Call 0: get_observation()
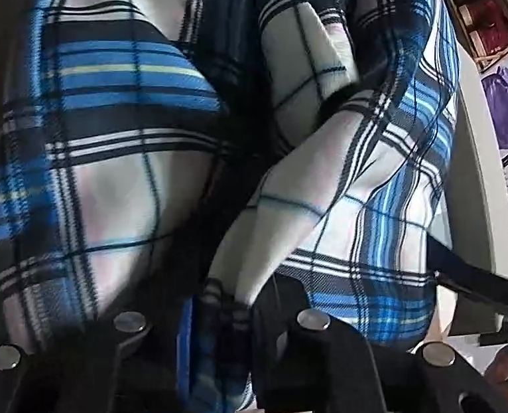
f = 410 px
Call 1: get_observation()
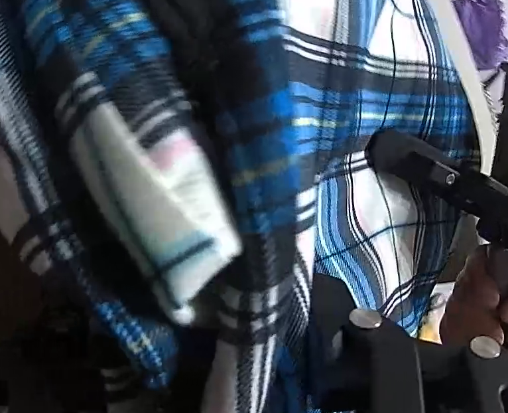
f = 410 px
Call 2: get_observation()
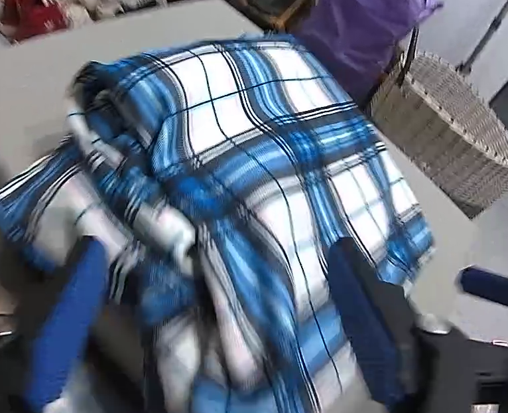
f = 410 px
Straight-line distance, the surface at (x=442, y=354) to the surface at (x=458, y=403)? That's roughly 12mm.
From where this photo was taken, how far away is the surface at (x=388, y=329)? Looks like 77mm.
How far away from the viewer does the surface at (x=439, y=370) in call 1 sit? It's 75mm away.
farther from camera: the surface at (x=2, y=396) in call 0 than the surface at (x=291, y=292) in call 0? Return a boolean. false
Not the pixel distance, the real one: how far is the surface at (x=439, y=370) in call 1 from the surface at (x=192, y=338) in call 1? Around 51mm, point to point.
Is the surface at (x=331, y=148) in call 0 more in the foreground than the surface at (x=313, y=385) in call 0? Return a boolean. false
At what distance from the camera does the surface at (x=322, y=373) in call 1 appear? Somewhere near 78mm.
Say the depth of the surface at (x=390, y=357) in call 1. About 74mm from the camera.
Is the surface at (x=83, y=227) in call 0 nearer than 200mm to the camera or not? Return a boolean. true
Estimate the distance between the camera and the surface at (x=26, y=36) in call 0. Its depth is about 89mm.
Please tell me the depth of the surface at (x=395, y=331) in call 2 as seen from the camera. About 76mm from the camera.
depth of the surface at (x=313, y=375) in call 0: I'd estimate 76mm.
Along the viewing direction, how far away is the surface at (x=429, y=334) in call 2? About 74mm from the camera.
